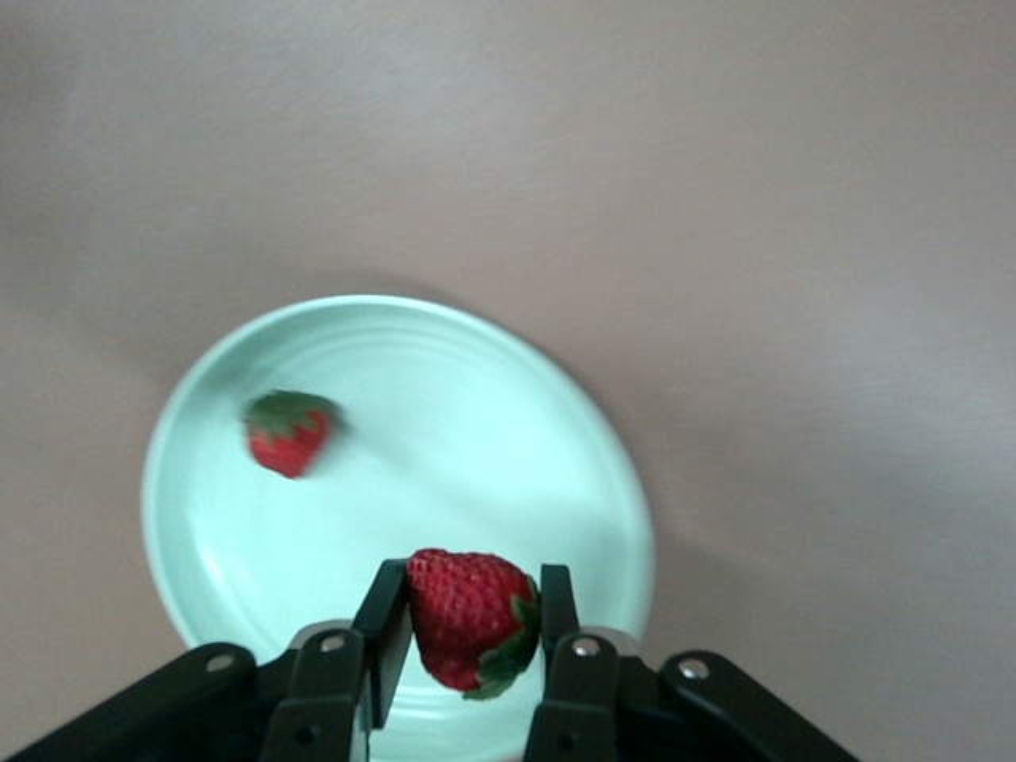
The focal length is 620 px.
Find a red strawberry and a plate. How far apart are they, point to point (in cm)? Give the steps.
Red strawberry: pixel (470, 618), depth ≈ 13.9 cm
Plate: pixel (461, 429), depth ≈ 24.3 cm
Offset across the image ≈ 3.8 cm
Depth offset = 24.3 - 13.9 = 10.4 cm
Straight-line distance = √(offset across the image² + depth offset²) = √(3.8² + 10.4²) = 11.1 cm
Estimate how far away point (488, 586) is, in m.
0.144
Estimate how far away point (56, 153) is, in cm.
24.2
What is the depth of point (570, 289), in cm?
23.0
